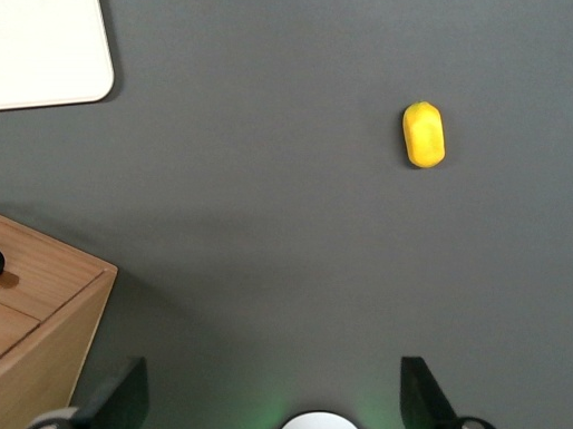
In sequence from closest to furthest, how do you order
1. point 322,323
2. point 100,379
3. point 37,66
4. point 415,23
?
point 415,23 → point 37,66 → point 322,323 → point 100,379

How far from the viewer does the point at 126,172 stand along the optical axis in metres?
0.59

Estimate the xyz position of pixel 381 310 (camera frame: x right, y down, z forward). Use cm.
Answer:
(14.3, 14.3, 63.7)

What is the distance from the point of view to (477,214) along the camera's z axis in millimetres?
585

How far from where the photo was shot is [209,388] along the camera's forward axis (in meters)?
0.70

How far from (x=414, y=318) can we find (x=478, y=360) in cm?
12.9

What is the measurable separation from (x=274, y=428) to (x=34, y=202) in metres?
0.52

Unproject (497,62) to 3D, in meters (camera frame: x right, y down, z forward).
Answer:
(0.262, -0.188, 0.525)

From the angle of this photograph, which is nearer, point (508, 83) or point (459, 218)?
point (508, 83)

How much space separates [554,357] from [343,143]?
468 mm

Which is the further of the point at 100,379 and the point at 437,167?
the point at 100,379

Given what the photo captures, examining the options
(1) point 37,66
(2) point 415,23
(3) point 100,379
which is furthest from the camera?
(3) point 100,379

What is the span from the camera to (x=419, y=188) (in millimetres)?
579

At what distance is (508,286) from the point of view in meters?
0.61

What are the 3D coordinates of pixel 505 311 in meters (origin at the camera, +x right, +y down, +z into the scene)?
(0.326, 0.144, 0.626)

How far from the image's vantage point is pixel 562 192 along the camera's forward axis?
56.9 centimetres

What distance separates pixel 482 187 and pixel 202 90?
393 mm

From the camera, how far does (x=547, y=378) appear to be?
657 millimetres

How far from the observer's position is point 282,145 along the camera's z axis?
572mm

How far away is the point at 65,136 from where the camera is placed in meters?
0.58

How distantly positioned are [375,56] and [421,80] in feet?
0.22

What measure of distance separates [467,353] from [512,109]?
1.203ft
